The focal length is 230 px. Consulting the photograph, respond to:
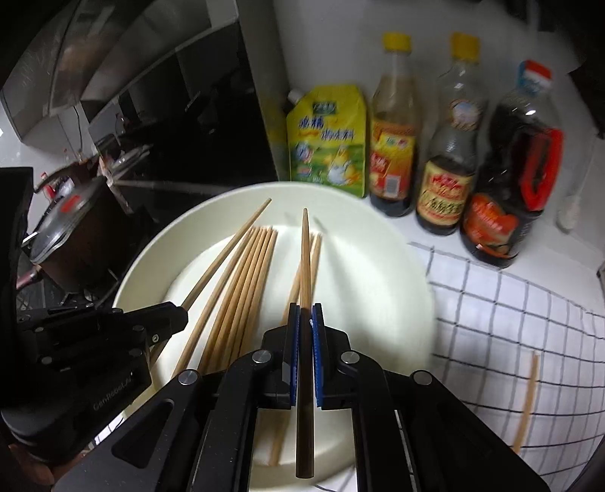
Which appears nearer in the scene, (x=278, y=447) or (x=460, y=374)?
(x=278, y=447)

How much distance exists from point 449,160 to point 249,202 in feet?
0.791

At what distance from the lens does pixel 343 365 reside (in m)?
0.075

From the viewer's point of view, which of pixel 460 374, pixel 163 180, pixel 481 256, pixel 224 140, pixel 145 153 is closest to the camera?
pixel 460 374

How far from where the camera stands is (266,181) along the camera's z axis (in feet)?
1.186

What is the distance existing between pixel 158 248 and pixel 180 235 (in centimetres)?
3.3

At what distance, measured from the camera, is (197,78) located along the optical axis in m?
0.253

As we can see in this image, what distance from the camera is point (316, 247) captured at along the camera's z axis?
0.846ft

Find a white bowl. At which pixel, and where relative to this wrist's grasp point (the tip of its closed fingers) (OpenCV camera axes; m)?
(379, 242), offset (0.070, -0.051, 0.082)

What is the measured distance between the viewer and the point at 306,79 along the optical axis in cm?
27.4

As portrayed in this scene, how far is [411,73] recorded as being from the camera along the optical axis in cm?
17.1

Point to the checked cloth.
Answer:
(511, 326)

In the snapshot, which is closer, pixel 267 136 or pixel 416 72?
pixel 416 72

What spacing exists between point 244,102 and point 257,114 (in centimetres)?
2.8

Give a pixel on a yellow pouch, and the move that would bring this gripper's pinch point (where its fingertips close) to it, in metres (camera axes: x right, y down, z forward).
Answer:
(327, 143), offset (0.035, -0.208, 0.188)

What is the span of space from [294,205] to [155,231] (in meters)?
0.262

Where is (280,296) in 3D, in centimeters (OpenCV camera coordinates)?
(-2.3, 3.8, 22.9)

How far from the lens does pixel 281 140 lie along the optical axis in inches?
12.88

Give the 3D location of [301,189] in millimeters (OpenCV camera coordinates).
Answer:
(-2, -76, 249)

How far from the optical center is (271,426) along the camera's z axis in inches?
5.90
